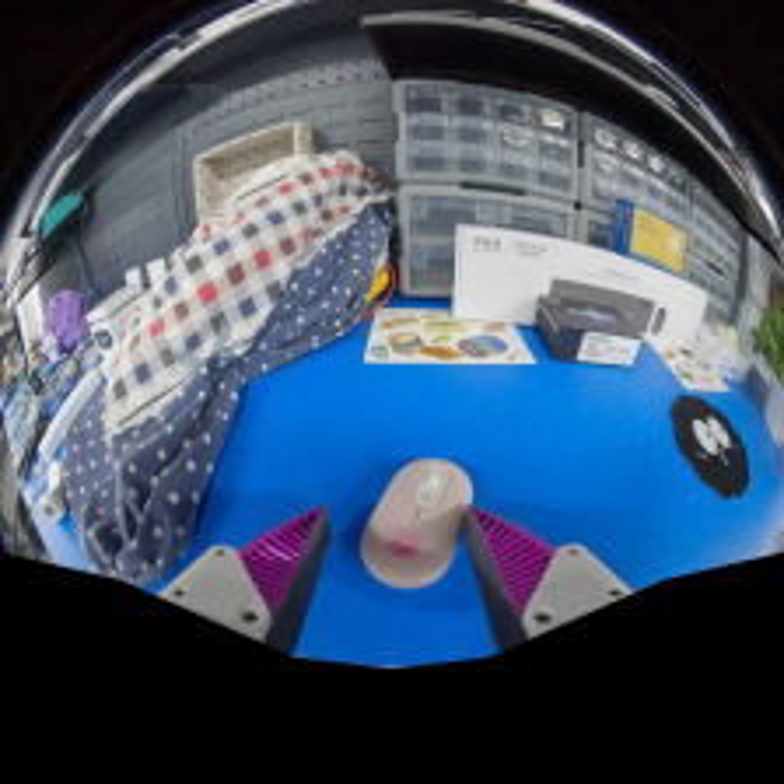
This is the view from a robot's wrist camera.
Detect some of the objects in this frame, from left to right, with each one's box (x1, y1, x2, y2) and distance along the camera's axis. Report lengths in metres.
1. checkered cloth: [105, 150, 388, 438], 0.272 m
2. beige woven basket: [192, 122, 315, 220], 0.462 m
3. sticker sheet: [364, 308, 536, 364], 0.413 m
4. clear plastic drawer organizer: [399, 186, 574, 298], 0.404 m
5. white cardboard box: [452, 224, 707, 350], 0.387 m
6. small black box: [536, 298, 640, 368], 0.328 m

